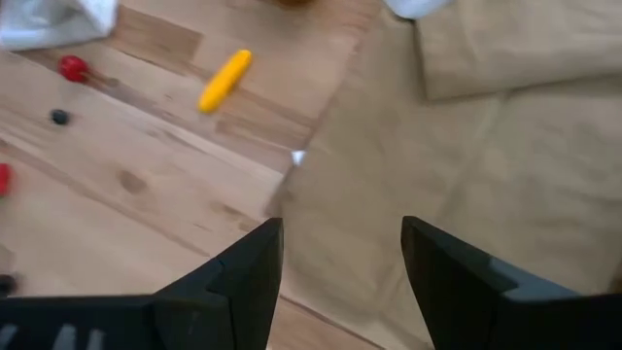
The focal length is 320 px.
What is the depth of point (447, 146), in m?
0.238
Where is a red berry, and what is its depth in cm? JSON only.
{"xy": [72, 66], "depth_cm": 29.9}
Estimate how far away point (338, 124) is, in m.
0.246
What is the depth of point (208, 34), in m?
0.290
